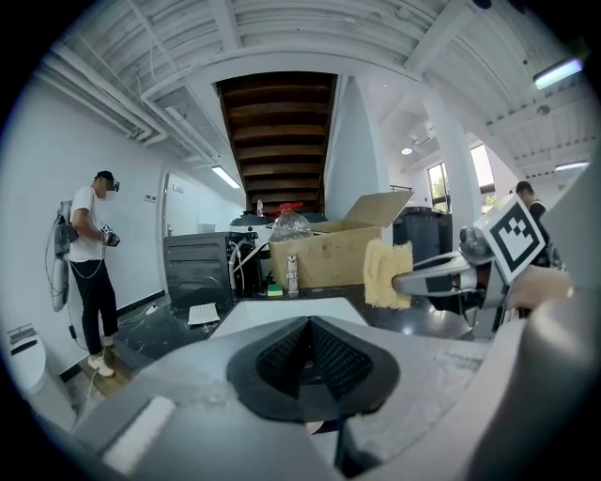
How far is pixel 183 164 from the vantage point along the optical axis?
208.7 cm

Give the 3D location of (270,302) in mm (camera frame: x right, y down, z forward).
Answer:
(-135, 244, 552)

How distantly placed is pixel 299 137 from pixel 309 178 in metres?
0.707

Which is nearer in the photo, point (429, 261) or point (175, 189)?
point (429, 261)

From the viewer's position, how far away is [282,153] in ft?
5.623

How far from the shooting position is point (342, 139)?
1.441 meters

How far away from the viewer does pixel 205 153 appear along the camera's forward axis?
1985 mm

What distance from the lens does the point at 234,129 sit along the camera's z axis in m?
1.426

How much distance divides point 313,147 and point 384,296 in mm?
2066

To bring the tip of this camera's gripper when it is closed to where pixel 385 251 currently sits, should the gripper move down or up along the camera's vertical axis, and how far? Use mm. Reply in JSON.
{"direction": "up", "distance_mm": 42}

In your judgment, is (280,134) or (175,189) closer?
(280,134)

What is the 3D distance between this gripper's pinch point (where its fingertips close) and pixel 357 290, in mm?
552

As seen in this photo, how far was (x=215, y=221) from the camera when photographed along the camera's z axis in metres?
3.263

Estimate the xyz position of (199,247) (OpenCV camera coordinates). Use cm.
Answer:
(-63.2, 2.7, 74.8)

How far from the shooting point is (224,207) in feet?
12.095

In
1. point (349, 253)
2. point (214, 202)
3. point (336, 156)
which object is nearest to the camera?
point (349, 253)

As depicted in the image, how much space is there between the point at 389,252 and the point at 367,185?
1.038m

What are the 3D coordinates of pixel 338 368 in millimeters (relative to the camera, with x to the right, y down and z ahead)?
(21, 76, 67)

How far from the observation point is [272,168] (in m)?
1.931

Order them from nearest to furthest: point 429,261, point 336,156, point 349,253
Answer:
point 429,261 < point 349,253 < point 336,156

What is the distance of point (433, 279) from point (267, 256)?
60.20 inches

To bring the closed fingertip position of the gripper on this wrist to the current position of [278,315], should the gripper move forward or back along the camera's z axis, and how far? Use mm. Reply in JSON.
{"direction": "forward", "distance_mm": 438}

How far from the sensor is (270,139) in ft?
5.123

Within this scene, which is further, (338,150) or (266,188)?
(266,188)

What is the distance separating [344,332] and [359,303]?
18.12 inches

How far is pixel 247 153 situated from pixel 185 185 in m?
1.662

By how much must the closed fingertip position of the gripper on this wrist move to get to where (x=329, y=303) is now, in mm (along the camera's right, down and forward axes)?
(98, 198, 444)
